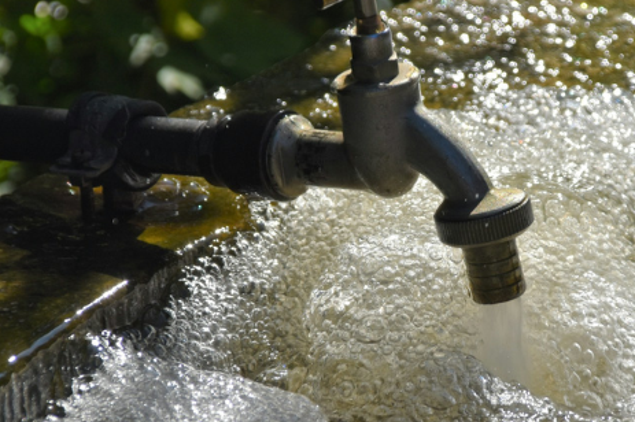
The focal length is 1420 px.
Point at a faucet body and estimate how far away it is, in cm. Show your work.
Position in the image: (398, 163)
Edge pixels: (285, 117), (524, 284)
Size in the image = √((524 − 285)² + (284 − 117)²) = 292 px
Physical size ≈ 10.3 cm
Depth = focal length × physical size / size in the image = 1420 × 10.3 / 292 = 50.1 cm
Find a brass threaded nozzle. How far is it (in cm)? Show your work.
Position in the image: (488, 241)
Edge pixels: (484, 196), (497, 303)
Size in the image = √((497 − 484)² + (303 − 196)²) = 108 px
Physical size ≈ 3.8 cm
Depth = focal length × physical size / size in the image = 1420 × 3.8 / 108 = 50.0 cm
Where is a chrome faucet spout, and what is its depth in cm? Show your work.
Position in the image: (445, 159)
Edge pixels: (408, 114), (479, 202)
Size in the image = √((479 − 408)² + (202 − 114)²) = 113 px
Physical size ≈ 4.0 cm
Depth = focal length × physical size / size in the image = 1420 × 4.0 / 113 = 50.3 cm
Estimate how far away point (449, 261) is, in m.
0.586
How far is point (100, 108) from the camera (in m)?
0.548
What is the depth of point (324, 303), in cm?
57.3
